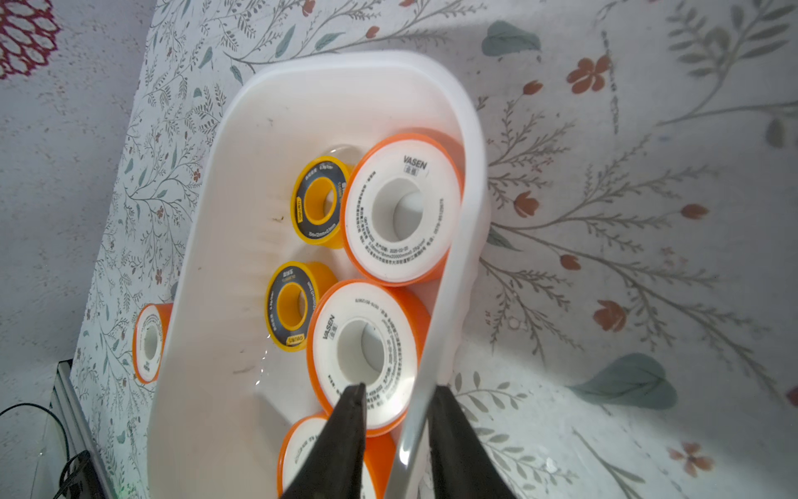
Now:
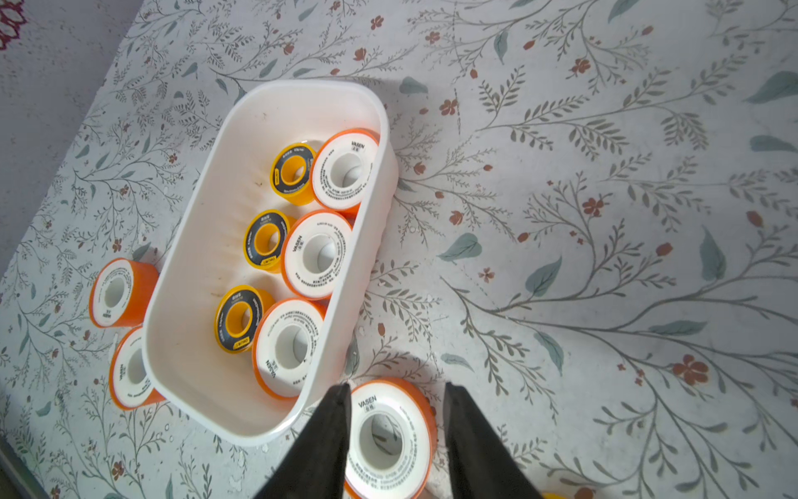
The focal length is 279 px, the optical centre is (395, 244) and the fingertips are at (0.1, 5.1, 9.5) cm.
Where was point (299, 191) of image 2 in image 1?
[328, 237]
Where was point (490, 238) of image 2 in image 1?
[701, 378]
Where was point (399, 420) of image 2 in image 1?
out of view
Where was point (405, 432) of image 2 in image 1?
out of view
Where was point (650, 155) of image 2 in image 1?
out of view
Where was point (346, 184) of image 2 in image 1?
[397, 229]
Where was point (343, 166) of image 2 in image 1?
[392, 196]
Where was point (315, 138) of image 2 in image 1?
[351, 142]
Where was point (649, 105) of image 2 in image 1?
out of view
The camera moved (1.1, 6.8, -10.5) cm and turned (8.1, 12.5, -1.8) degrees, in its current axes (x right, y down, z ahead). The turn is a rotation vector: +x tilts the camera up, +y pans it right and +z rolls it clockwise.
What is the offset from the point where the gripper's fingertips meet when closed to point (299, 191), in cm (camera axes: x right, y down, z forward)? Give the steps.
Same point in image 1: (328, 237)
Lens distortion: small
Corrected for the turn = (328, 237) rotated by (-8.1, -12.5, 1.8) degrees = (258, 274)
Parallax in y = 274 - 191 = 83 px
Pixels from centre = 274 - 244 = 30 px
Depth = (focal length * move down - pixels from centre * move ahead) / parallax = (279 * 6.8 - 30 * (-10.5)) / 83 = (1897.2 - (-315)) / 83 = 2212.2 / 83 = 26.7 cm
Right of the camera ~ -9.2 cm
Down from the camera ~ -4.7 cm
Offset = (right, down, depth) - fingertips = (-9.2, -4.7, 26.7) - (0.1, 5.1, 9.5) = (-9.3, -9.8, 17.2) cm
If I closed now, would that point be between the fingertips? no
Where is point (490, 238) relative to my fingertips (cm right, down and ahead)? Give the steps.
Same point in image 1: (701, 378)
Lens distortion: small
Corrected for the turn = (701, 378) rotated by (-8.1, -12.5, 1.8) degrees = (603, 407)
Parallax in y = 407 - 238 = 169 px
Pixels from centre = 407 - 244 = 163 px
Depth = (focal length * move down - pixels from centre * move ahead) / parallax = (279 * 6.8 - 163 * (-10.5)) / 169 = (1897.2 - (-1711.5)) / 169 = 3608.7 / 169 = 21.4 cm
Right of the camera = (x - centre x) * depth / focal length = (490 - 395) * 21.4 / 279 = 7.3 cm
Down from the camera = (y - centre y) * depth / focal length = (238 - 244) * 21.4 / 279 = -0.5 cm
Offset = (right, down, depth) - fingertips = (7.3, -0.5, 21.4) - (0.1, 5.1, 9.5) = (7.2, -5.6, 11.9) cm
If I closed now, would that point be between the fingertips? no
